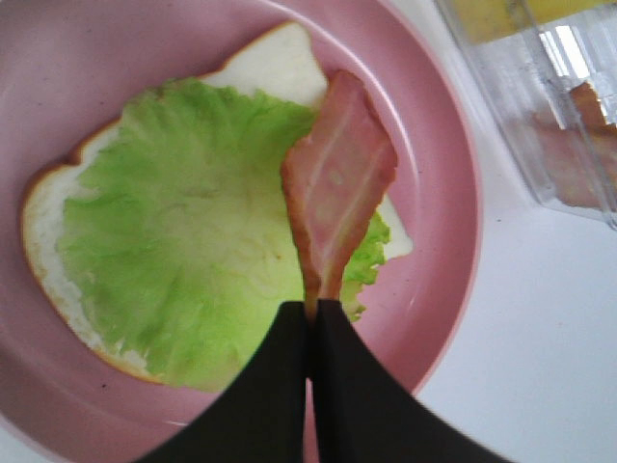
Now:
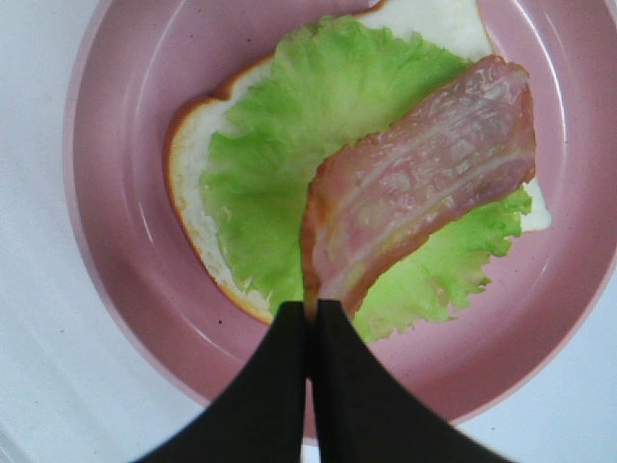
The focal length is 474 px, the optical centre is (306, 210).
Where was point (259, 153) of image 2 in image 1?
[118, 214]
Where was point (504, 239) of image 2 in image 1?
[371, 268]
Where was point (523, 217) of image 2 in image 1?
[384, 246]
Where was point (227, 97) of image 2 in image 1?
[78, 163]
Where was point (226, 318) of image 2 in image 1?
[109, 381]
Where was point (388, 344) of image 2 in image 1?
hidden
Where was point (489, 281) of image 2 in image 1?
[364, 308]
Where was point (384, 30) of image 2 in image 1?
[228, 88]
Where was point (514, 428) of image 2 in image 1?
hidden
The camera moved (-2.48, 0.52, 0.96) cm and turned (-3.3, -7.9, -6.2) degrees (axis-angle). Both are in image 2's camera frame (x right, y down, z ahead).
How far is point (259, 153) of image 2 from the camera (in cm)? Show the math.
Same point in image 1: (118, 214)
Lens distortion: small
Corrected for the turn = (118, 214) rotated by (3.3, 7.9, 6.2) degrees = (192, 171)
Shift in x = 192 - 259 = -67 px
Pixels from centre = 192 - 306 = -114 px
Depth = (focal length * move right - pixels from centre * move ahead) / shift = (474 * (-2.48) - (-114) * 0.96) / (-67) = (-1175.52 - (-109.44)) / (-67) = -1066.08 / (-67) = 15.9 cm
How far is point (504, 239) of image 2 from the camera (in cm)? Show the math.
Same point in image 1: (371, 268)
Lens distortion: small
Corrected for the turn = (371, 268) rotated by (3.3, 7.9, 6.2) degrees = (433, 252)
Shift in x = 433 - 504 = -71 px
Pixels from centre = 433 - 306 = 127 px
Depth = (focal length * move right - pixels from centre * move ahead) / shift = (474 * (-2.48) - 127 * 0.96) / (-71) = (-1175.52 - 121.92) / (-71) = -1297.44 / (-71) = 18.3 cm
